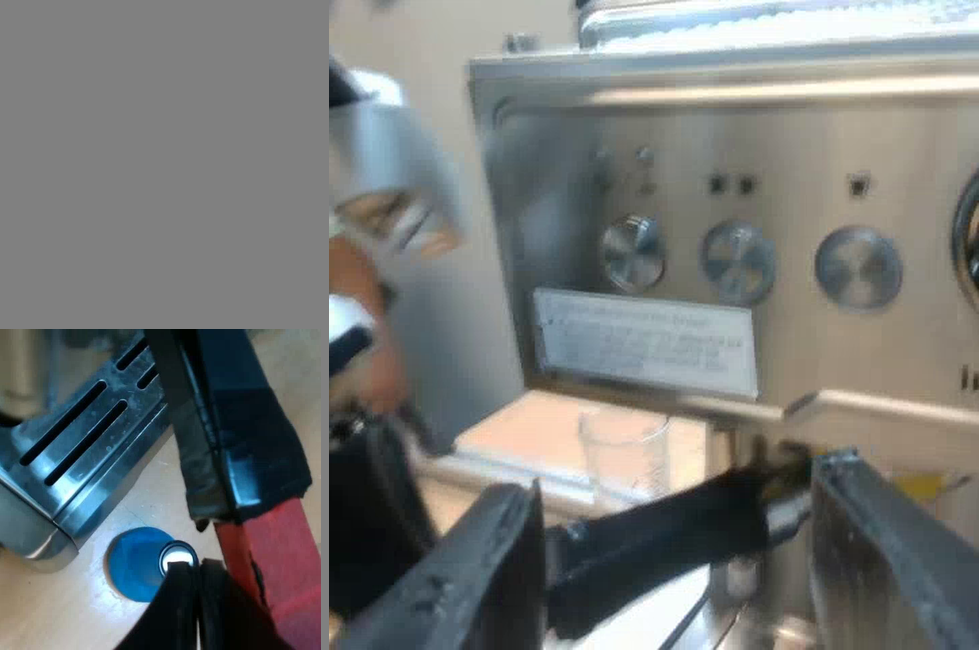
How far is the spot at (x=182, y=375) from me, looking through this camera (m)?
0.093 meters
Has the blue tamper @ (x=132, y=563) got more than 0.1 meters of space between it and the camera?
yes
Could you tell me how far apart the spot at (x=241, y=546) and the blue tamper @ (x=132, y=563) really are (m)?
0.170 meters
If I'm looking through this camera, how far away is the spot at (x=119, y=551) (m)?
0.261 meters
